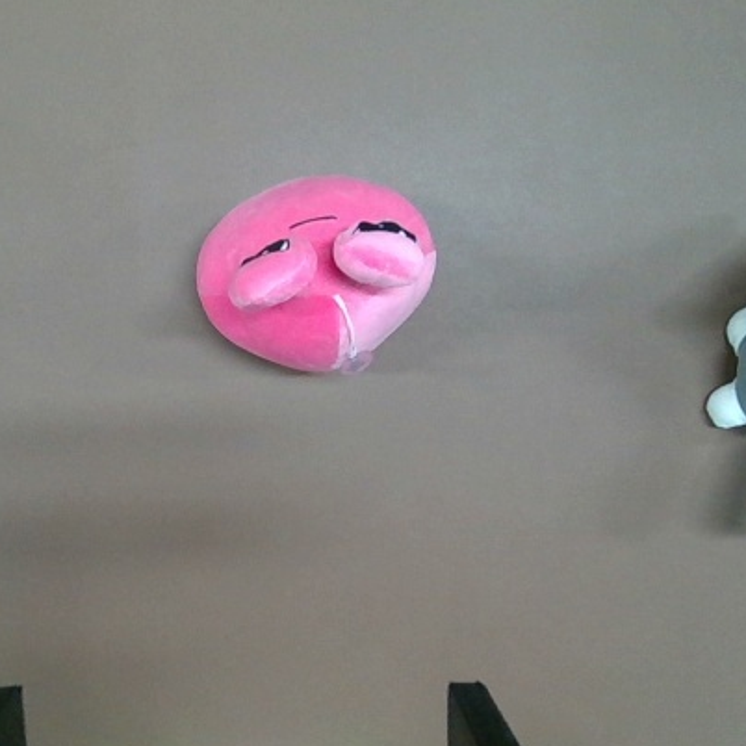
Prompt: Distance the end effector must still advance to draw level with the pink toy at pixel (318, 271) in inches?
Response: Roughly 13.1 inches.

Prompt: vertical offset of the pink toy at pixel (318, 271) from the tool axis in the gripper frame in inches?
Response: 5.1 inches up.

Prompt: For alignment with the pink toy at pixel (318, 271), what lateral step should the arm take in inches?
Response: 1.4 inches right.

